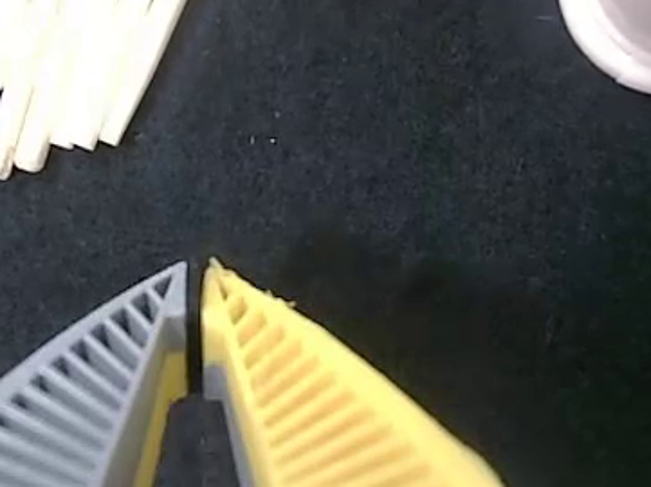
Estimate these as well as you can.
Quick one: depth of the surface at (85,219), in inches? Just the number.
5.9

What is the depth value of the surface at (576,101), in inches? Just the number.
5.8

What's the distance to the surface at (458,110) from the camera position, in inches? Just the number.
5.8

Does the gap between the lens and the surface at (224,82) exceed 3 inches?
yes

Can you tell how far the surface at (462,125) is from the camera, in inches? Just the number.
5.8

Need depth of the surface at (417,374) from the camera. Use inches. Just the number.
5.7

Please tell me the depth of the surface at (309,262) as seen from the camera. Use inches. Just the number.
5.8

